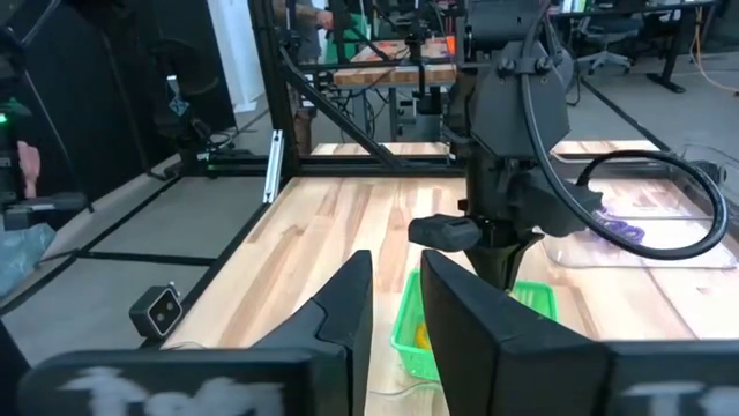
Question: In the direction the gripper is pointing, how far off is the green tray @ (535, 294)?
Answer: 24.5cm.

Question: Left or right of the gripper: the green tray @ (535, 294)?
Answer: Right.

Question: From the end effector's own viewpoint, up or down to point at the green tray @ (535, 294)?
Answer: Down.

